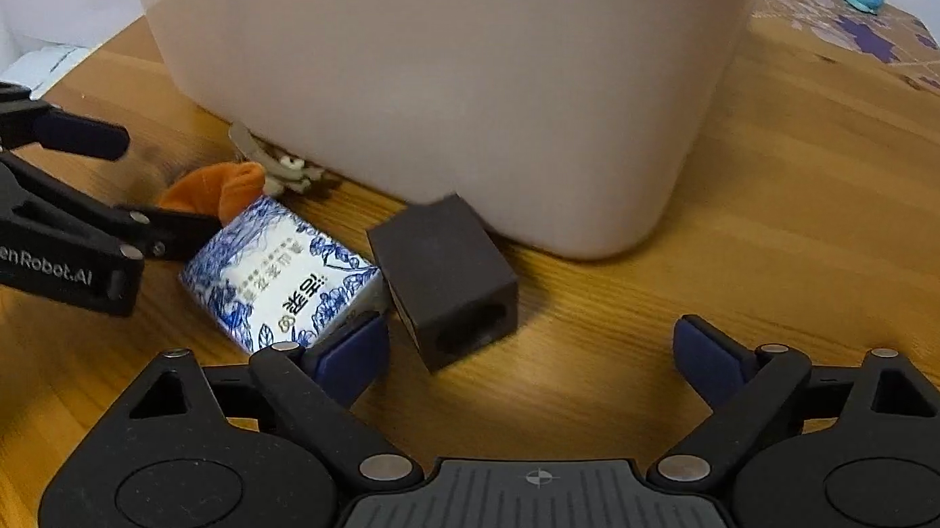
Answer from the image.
* **width of the dark brown block at 448,276:** 3.4 cm
* **real length of the dark brown block at 448,276:** 5.0 cm
* **depth reading for the blue-and-white box at 277,282:** 14.4 cm
